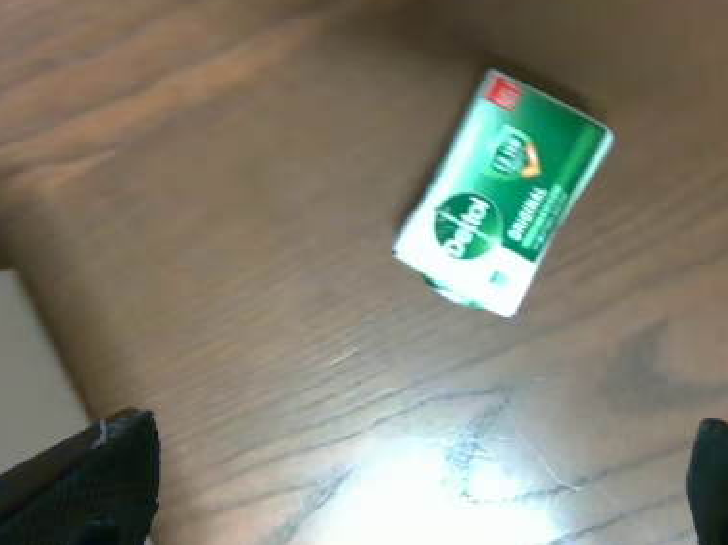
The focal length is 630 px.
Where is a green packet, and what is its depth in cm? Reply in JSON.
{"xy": [527, 154], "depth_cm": 24.8}
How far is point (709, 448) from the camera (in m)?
0.088
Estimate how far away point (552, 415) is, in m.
0.277
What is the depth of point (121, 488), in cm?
8.6
